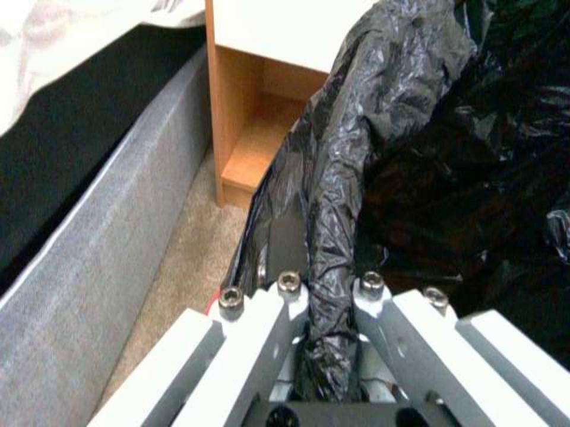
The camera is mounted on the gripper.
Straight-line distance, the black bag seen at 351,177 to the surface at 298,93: 0.76 m.
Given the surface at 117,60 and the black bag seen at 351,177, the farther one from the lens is the surface at 117,60.
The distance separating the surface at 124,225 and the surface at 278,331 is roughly 0.41 m.
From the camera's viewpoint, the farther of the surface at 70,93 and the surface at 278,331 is the surface at 70,93.
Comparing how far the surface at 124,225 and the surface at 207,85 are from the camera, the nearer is the surface at 124,225.
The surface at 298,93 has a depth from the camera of 0.83 m.
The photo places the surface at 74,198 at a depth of 0.38 m.
